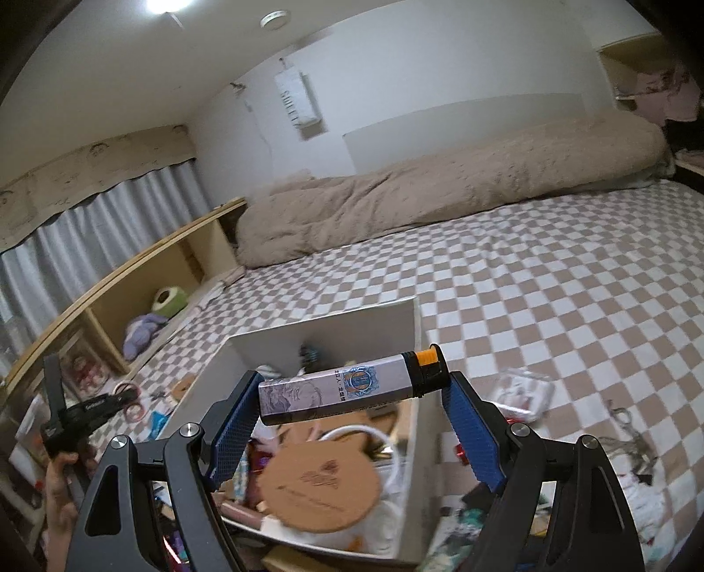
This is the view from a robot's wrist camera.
which one is more distant the spot at pixel (384, 143) or the spot at pixel (354, 398)
The spot at pixel (384, 143).
which one is more distant the spot at pixel (299, 417) or the spot at pixel (566, 386)
The spot at pixel (566, 386).
which one is more distant the spot at pixel (234, 133) or the spot at pixel (365, 205)
The spot at pixel (234, 133).
What's the depth to the spot at pixel (252, 360), in centimeters? Roughly is fine. Write numbers in words.
Forty-one centimetres.
